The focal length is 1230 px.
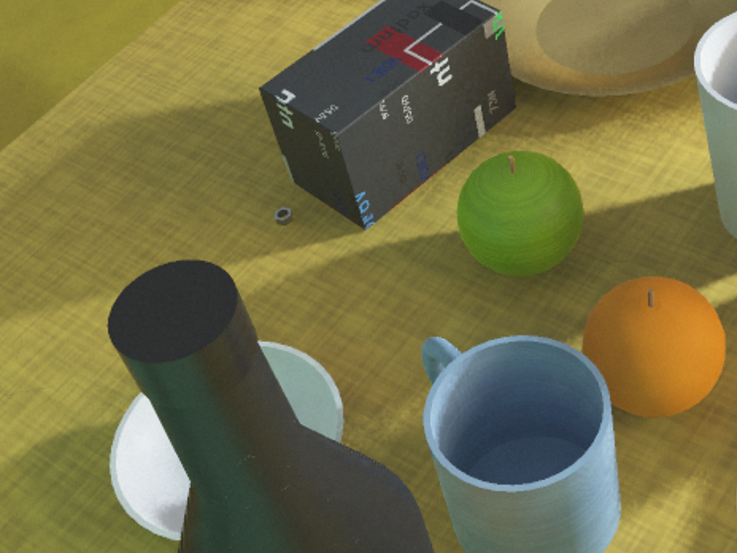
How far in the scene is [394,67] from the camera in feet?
2.24

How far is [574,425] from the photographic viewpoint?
0.57 meters

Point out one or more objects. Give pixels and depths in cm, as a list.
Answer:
- plate (615, 5): 79.4 cm
- mug (521, 439): 59.0 cm

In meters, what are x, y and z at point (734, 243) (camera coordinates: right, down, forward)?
(0.197, -0.018, 0.647)

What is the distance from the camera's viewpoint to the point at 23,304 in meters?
0.73

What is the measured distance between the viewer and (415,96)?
68.3 cm

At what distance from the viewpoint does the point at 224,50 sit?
853 millimetres

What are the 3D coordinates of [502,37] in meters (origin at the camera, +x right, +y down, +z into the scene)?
(0.078, -0.139, 0.711)

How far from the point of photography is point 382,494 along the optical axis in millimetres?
348

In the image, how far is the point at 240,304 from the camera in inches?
11.01

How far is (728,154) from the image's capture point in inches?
23.47
